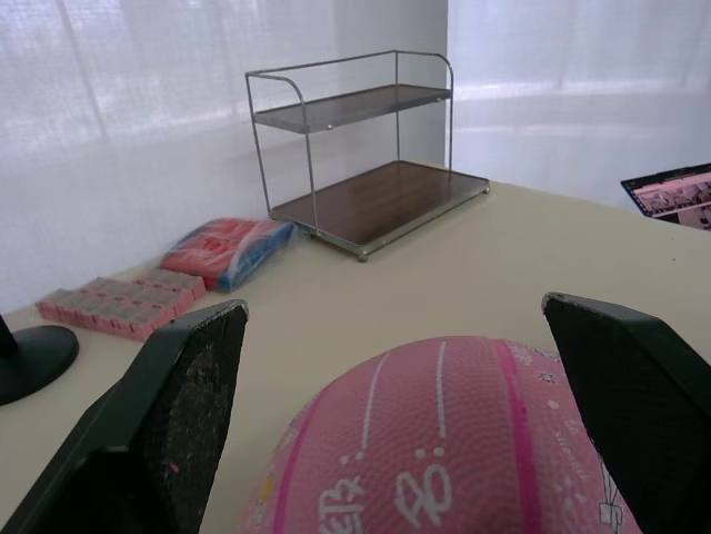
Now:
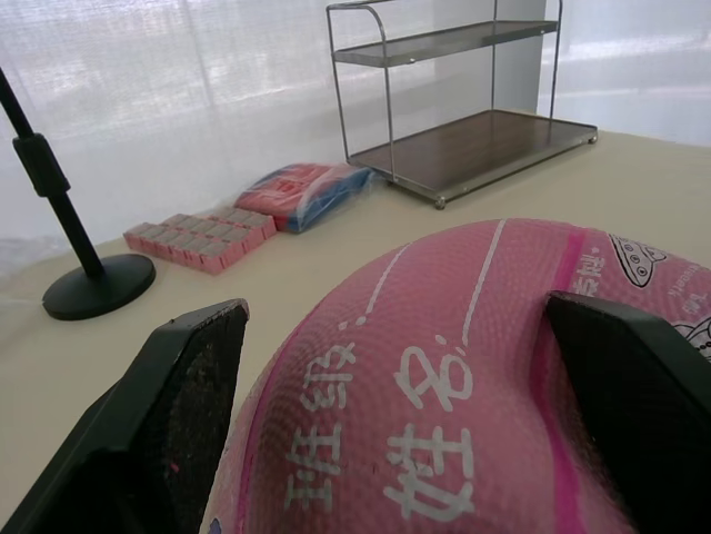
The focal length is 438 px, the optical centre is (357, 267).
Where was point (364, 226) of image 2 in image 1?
[294, 282]
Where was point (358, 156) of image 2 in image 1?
[279, 209]
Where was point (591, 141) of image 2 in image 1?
[485, 192]
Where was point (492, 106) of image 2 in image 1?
[398, 156]
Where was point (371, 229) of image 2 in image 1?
[301, 285]
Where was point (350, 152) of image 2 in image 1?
[271, 205]
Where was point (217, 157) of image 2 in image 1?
[135, 215]
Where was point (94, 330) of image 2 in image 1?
[15, 418]
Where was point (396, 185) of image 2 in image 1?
[319, 238]
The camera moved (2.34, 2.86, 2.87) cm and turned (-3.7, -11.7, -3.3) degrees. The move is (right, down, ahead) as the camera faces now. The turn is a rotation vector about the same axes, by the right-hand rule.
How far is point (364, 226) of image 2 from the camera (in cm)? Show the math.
Same point in image 1: (294, 282)
Lens distortion: small
With the camera's turn undone = (294, 282) rotated by (3.7, 11.7, 3.3) degrees = (384, 253)
Shift in y = 253 - 226 = 27 px
Pixels from centre = 253 - 267 = -14 px
Depth = (focal length * move down - pixels from centre * move ahead) / shift = (438 * 2.86 - (-14) * 2.87) / 27 = (1252.68 - (-40.18)) / 27 = 1292.86 / 27 = 47.9 cm
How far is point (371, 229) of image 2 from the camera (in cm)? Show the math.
Same point in image 1: (301, 285)
Lens distortion: small
With the camera's turn undone = (301, 285) rotated by (3.7, 11.7, 3.3) degrees = (391, 256)
Shift in y = 256 - 229 = 27 px
Pixels from centre = 256 - 267 = -11 px
Depth = (focal length * move down - pixels from centre * move ahead) / shift = (438 * 2.86 - (-11) * 2.87) / 27 = (1252.68 - (-31.57)) / 27 = 1284.25 / 27 = 47.6 cm
